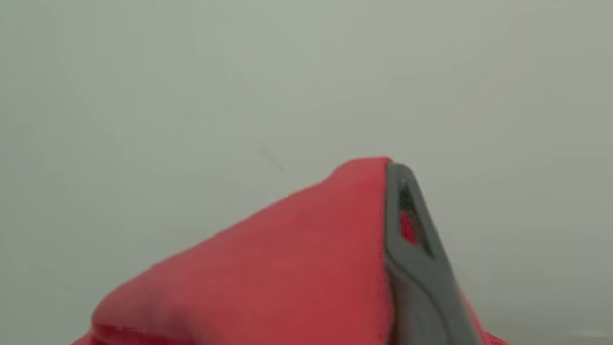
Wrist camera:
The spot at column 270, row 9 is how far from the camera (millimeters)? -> 611 millimeters.
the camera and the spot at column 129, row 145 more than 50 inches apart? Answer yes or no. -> No.
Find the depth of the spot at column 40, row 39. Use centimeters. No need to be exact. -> 62 centimeters.
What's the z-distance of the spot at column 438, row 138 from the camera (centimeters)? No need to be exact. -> 67 centimeters.
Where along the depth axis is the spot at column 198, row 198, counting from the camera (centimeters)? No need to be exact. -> 69 centimeters.
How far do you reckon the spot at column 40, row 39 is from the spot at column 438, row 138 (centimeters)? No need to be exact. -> 50 centimeters.
